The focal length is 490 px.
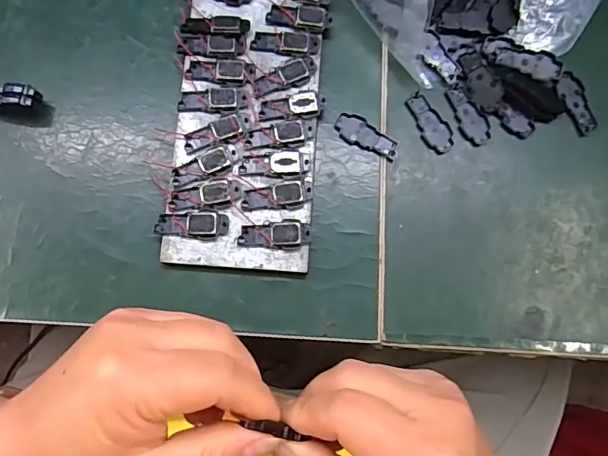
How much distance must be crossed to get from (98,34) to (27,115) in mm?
65

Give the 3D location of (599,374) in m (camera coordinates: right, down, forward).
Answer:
(0.596, 0.297, 1.037)

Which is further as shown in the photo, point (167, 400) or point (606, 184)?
point (606, 184)

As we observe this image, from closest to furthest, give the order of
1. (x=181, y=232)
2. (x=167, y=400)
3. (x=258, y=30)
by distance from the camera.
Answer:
1. (x=167, y=400)
2. (x=181, y=232)
3. (x=258, y=30)

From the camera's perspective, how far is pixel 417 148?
11.55 inches

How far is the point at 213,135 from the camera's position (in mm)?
274

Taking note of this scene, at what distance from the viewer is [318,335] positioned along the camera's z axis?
0.265 m

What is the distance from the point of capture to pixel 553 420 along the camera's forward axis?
1.612 feet

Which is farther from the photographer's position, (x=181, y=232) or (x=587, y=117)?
(x=587, y=117)

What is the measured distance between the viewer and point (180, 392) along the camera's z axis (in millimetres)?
176

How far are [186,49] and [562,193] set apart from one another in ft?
0.763

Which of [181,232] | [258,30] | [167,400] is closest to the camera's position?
[167,400]

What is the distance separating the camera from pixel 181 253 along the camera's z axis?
0.861ft

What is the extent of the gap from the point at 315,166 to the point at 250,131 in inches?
1.66

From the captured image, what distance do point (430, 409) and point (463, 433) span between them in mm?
15

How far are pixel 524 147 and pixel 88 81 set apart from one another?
25.9cm

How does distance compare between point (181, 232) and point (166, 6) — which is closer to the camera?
point (181, 232)

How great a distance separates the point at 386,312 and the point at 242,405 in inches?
4.34

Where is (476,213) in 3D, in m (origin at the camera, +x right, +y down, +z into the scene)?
(0.097, -0.008, 0.288)

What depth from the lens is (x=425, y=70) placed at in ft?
0.991

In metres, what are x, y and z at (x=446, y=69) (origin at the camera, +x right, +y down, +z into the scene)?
(0.084, -0.095, 0.302)

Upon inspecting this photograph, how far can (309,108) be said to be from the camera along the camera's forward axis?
281mm

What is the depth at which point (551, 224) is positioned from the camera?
0.289m
